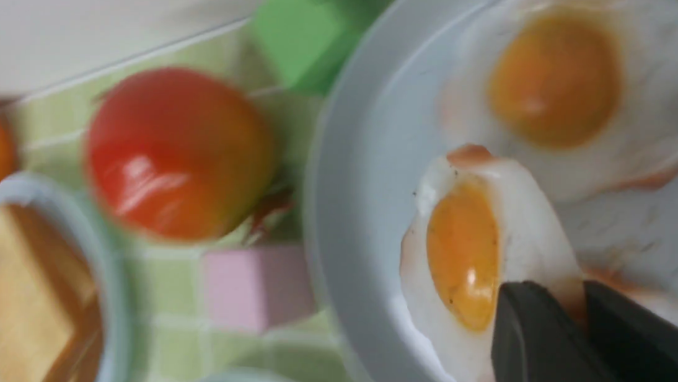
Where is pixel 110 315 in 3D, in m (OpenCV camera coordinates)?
(-0.139, 0.075, 0.341)

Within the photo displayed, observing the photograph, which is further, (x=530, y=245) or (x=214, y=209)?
(x=214, y=209)

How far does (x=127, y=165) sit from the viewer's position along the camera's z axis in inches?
8.08

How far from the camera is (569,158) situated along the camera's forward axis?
0.177 meters

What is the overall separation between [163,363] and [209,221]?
0.534ft

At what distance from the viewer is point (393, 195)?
0.748 feet

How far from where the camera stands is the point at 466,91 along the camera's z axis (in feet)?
0.648

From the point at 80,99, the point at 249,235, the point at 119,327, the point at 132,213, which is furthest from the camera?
the point at 80,99

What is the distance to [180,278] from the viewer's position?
1.085ft

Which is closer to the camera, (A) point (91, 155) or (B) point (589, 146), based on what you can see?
(B) point (589, 146)

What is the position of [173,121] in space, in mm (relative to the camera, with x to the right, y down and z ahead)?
(-62, -26, 211)

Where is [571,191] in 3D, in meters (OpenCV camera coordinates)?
(0.073, 0.000, 0.180)

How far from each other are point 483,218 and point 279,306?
125mm

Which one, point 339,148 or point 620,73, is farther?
point 339,148

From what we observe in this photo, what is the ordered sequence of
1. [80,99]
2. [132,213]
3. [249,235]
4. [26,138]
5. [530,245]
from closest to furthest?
[530,245] < [132,213] < [249,235] < [80,99] < [26,138]

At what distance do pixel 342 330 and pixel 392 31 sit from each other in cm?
12.1

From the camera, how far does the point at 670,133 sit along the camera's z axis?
0.167 meters

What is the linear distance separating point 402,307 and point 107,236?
22.3 centimetres

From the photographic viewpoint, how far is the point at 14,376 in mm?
374

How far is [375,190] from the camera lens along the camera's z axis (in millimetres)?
233

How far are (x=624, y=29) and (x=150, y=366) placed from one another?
31.7 cm

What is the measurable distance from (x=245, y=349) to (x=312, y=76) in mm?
160

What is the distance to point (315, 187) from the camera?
0.769 feet
